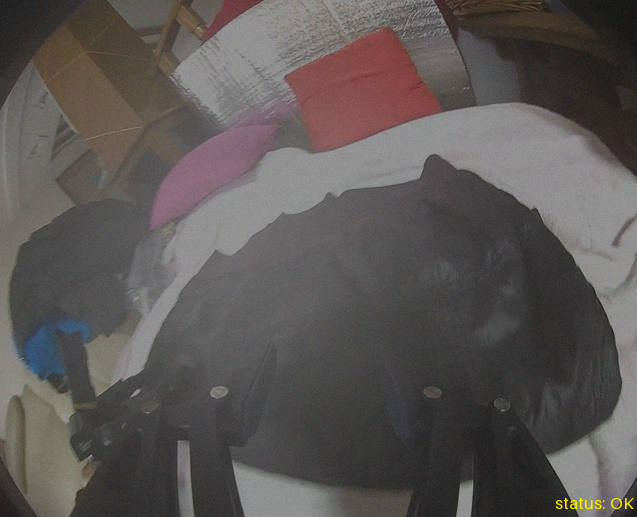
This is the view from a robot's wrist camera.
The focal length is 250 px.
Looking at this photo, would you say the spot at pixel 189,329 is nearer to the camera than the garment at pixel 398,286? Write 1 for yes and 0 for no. 0
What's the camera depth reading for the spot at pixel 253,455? Around 0.138 m
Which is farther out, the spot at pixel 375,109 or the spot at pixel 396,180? The spot at pixel 375,109
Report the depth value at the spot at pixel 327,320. Around 0.173 m
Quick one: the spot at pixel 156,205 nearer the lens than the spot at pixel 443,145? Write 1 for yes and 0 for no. 0
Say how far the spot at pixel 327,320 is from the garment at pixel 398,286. Around 0.055 m
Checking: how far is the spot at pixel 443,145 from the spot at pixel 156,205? Around 0.766 m
